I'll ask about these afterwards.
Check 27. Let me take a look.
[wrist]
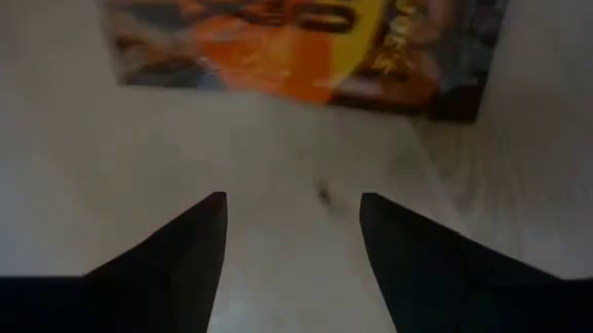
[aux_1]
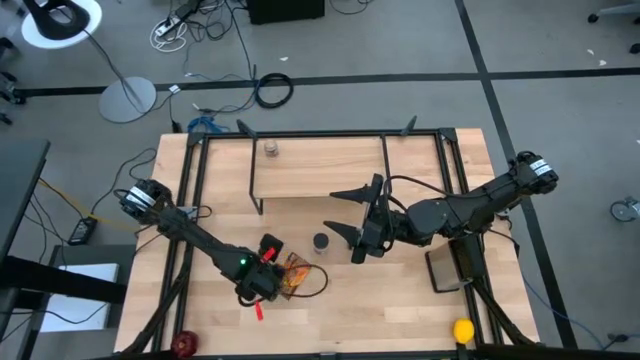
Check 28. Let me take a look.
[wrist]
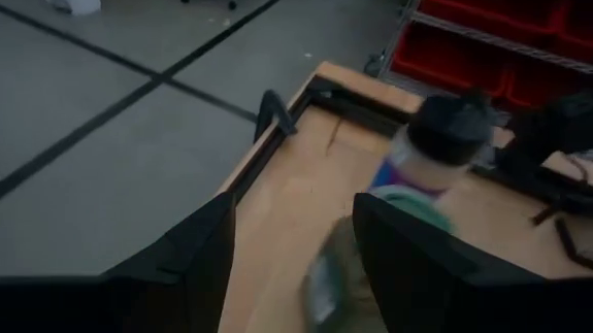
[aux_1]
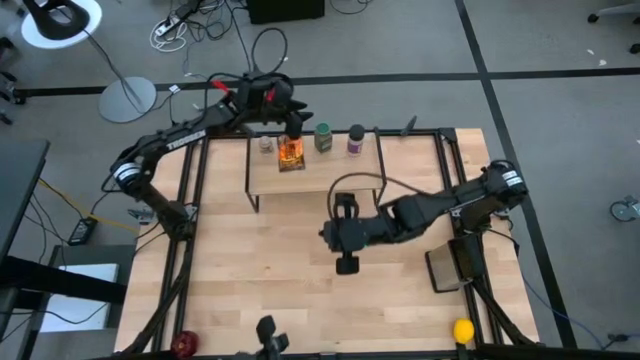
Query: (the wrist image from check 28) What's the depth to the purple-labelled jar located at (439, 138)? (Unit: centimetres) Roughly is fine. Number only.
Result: 20
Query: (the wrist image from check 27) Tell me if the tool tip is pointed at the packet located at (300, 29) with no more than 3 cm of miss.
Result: no
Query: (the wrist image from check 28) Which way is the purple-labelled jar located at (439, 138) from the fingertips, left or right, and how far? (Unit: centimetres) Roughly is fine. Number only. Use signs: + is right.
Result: 9
